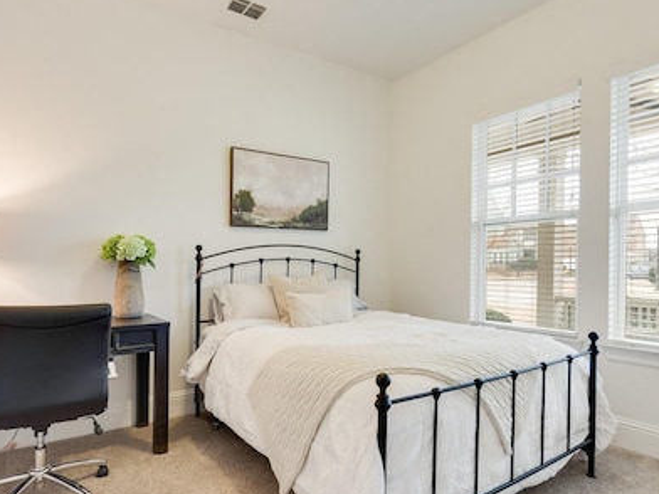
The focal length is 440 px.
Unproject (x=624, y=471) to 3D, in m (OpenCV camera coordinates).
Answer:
(1.62, 1.23, 2.29)

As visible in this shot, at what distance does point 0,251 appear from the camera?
106 inches

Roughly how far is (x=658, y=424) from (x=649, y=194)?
4.52 feet

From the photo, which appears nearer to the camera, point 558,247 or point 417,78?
point 558,247

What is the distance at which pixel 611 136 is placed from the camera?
2791mm

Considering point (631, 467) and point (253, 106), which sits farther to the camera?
point (253, 106)

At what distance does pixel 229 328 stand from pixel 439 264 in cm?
201

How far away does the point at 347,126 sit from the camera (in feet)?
13.7

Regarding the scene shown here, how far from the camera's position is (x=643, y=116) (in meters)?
2.71

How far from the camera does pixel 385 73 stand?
4.32m

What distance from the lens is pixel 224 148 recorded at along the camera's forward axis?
3496mm

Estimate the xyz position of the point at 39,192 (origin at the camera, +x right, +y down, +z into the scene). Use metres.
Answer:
(-1.82, -0.34, 2.82)

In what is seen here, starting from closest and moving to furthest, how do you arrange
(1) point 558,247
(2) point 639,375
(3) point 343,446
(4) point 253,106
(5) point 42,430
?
(3) point 343,446
(5) point 42,430
(2) point 639,375
(1) point 558,247
(4) point 253,106

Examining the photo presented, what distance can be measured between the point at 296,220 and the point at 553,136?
82.2 inches

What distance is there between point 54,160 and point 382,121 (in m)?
2.87

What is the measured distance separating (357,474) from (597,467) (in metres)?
1.79

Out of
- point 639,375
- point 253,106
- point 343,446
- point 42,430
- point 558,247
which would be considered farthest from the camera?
point 253,106

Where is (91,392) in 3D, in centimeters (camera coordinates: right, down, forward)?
(-108, 66, 198)

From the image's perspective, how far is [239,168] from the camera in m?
3.51

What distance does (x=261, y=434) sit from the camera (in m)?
2.00

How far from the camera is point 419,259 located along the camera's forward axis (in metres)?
4.09

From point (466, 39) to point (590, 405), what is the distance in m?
2.94
